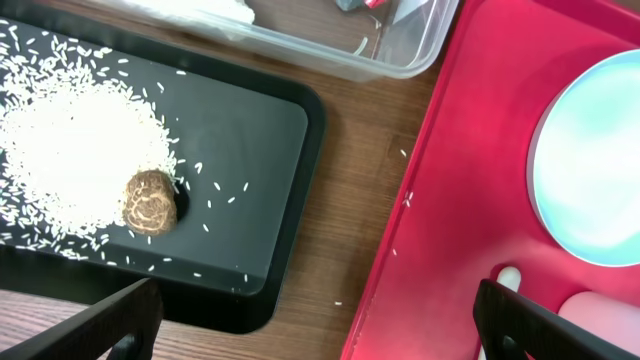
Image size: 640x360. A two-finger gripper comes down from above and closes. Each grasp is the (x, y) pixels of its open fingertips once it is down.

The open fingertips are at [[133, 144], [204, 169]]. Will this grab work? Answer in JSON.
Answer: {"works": false, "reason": "misses"}

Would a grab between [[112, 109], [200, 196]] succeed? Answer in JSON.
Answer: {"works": false, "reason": "slips"}

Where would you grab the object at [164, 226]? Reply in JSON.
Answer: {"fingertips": [[132, 160], [181, 239]]}

